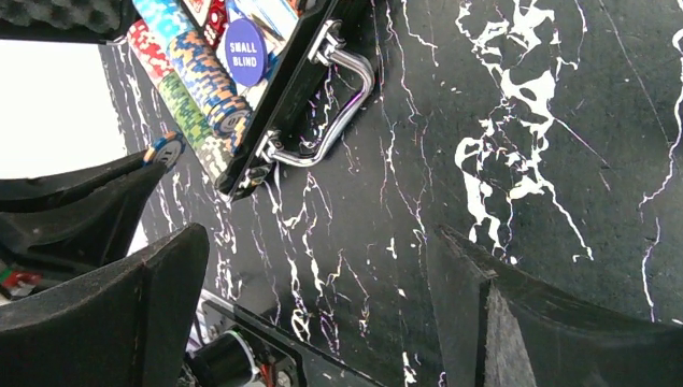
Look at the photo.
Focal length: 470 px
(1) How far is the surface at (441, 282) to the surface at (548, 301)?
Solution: In the real scene, the surface at (441, 282) and the surface at (548, 301) are separated by 44 millimeters, point to point.
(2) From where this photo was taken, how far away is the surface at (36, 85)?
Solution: From where the picture was taken, the surface at (36, 85) is about 621 millimeters away.
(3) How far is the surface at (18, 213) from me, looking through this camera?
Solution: The surface at (18, 213) sits 224 millimeters from the camera.
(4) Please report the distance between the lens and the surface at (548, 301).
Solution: In camera coordinates, the surface at (548, 301) has a depth of 84 millimeters.
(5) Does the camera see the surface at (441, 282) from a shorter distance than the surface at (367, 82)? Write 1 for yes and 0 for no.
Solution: 1
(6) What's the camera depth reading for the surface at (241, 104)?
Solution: By my estimate, the surface at (241, 104) is 368 millimeters from the camera.
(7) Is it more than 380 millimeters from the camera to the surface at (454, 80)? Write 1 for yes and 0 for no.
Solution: 0
